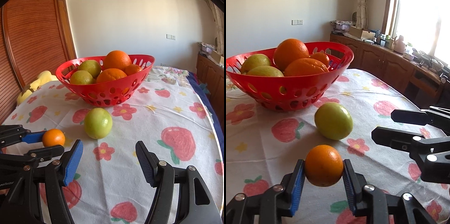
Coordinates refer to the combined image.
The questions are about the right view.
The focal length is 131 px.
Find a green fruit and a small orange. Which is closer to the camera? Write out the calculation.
Green fruit: pixel (333, 123), depth ~ 16.2 cm
Small orange: pixel (324, 165), depth ~ 10.0 cm
Depths: 10.0 < 16.2
Closer to the camera: small orange
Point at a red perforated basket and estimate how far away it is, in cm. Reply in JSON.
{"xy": [292, 93], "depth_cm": 16.1}
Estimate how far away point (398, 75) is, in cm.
111.8
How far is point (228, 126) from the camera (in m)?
0.191
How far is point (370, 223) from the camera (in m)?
0.050
